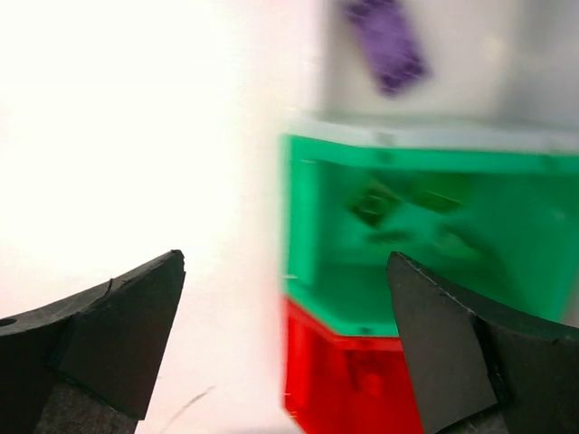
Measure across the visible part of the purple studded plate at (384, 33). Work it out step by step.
Actual span ≈ 3.1 cm
Opposite edges: (365, 52), (412, 31)
Span in the image = √((412 - 365)² + (52 - 31)²) = 51 px
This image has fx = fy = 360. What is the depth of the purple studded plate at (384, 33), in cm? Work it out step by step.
Depth = focal length · actual span / span in the image = 360 · 3.1 / 51 = 21.9 cm
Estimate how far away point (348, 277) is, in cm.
28.0
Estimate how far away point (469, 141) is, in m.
0.188
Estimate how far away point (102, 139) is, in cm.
26.8
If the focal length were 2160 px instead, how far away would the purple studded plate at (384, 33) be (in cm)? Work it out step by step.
Depth = focal length · actual span / span in the image = 2160 · 3.1 / 51 = 131.3 cm
